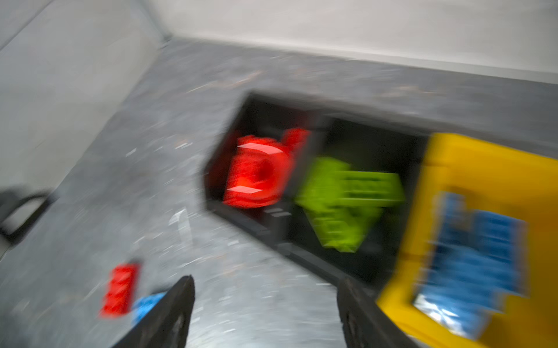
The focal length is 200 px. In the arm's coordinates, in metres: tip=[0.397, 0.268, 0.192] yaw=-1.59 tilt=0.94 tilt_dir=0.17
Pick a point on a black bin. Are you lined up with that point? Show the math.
Black bin: at (311, 259)
Where the gripper would land, going straight down: (300, 277)
Offset right in the image ≈ 0.018 m
Offset up in the image ≈ 0.018 m
Image right, in the arm's axes = (cos(yaw), sin(yaw)) = (cos(-1.59), sin(-1.59)) = (-0.019, -1.000)
Image up, in the arm's axes = (-sin(yaw), cos(yaw)) = (1.000, -0.019)
Move = offset right × image right + offset up × image up = 0.018 × (-0.019, -1.000) + 0.018 × (1.000, -0.019) = (0.018, -0.018) m
Goal = tip + move = (0.397, 0.268) + (0.018, -0.018) = (0.415, 0.250) m
Distance to move = √(0.018² + (-0.018)²) = 0.025 m
Lined up (within 0.02 m)? 0.025 ≥ 0.02, so no
